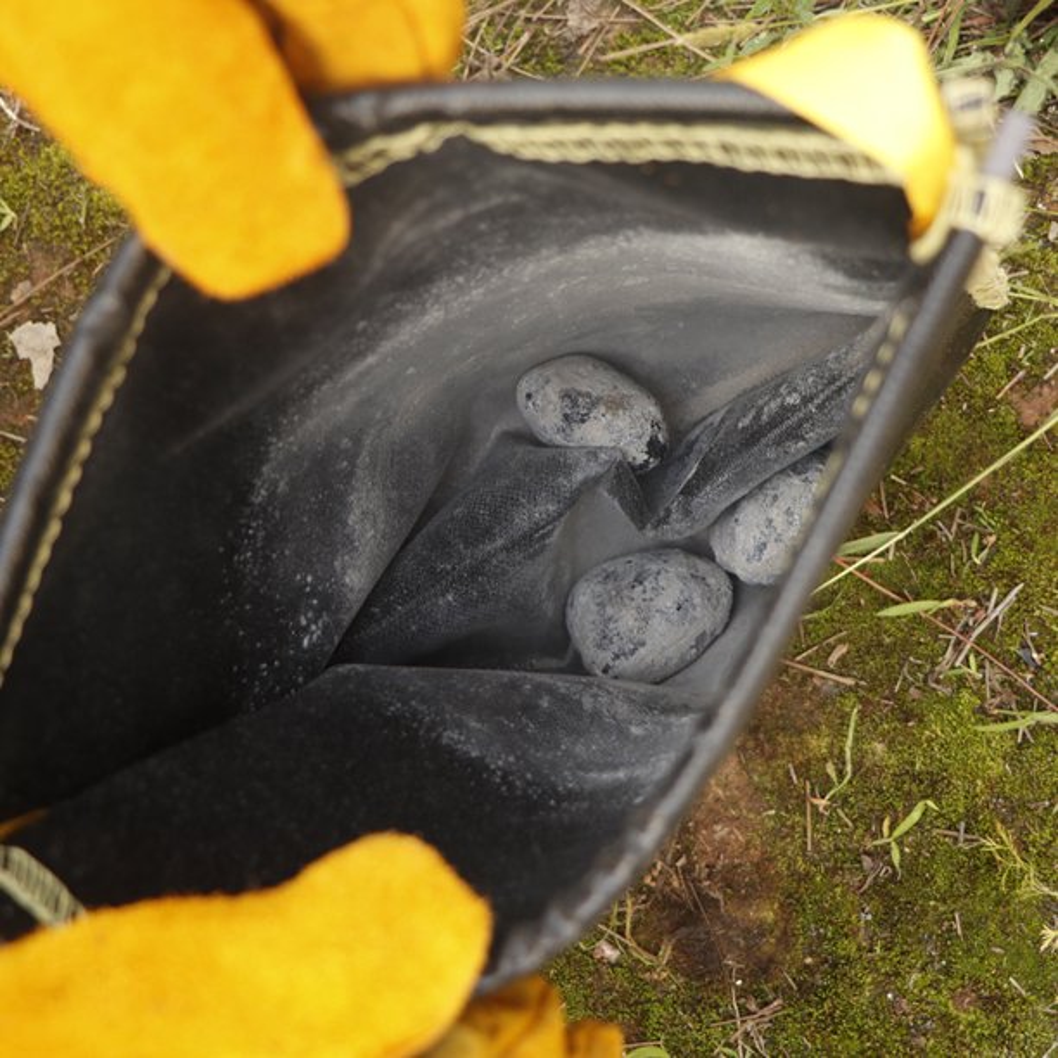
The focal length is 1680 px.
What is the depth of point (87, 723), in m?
0.371
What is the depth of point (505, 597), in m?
0.470
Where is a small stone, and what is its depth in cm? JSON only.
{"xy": [647, 614], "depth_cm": 46.3}
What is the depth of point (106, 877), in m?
0.350
